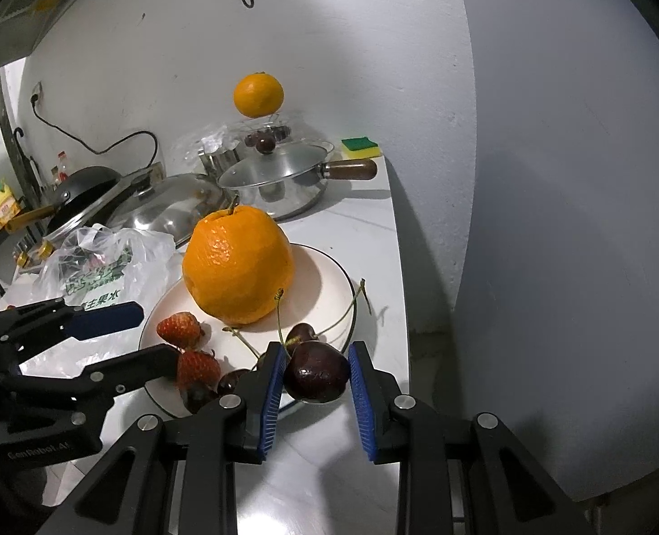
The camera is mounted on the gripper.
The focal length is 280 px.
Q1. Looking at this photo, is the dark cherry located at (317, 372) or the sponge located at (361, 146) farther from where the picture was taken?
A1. the sponge

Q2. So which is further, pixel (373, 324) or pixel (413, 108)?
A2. pixel (413, 108)

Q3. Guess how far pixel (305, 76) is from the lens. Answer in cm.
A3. 50.7 centimeters

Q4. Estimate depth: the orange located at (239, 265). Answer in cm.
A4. 17.8 centimeters

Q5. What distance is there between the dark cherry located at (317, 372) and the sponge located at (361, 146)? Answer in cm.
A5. 52.0 centimeters

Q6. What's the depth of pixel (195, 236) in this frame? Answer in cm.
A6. 19.1 centimeters

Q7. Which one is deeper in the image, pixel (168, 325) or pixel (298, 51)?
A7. pixel (298, 51)

